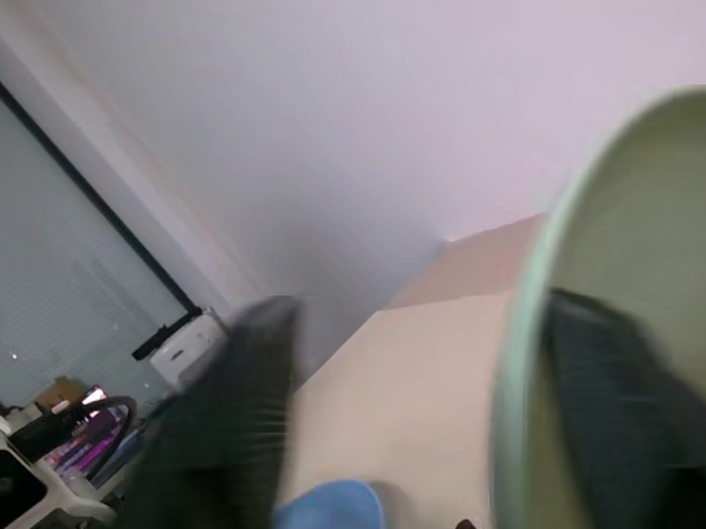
- depth at the spot at x=338, y=135 (metres): 0.91
- depth at the spot at x=556, y=248 (metres): 0.09
- depth at the spot at x=320, y=492 (metres): 0.42
- depth at the spot at x=281, y=0 (metres): 0.80
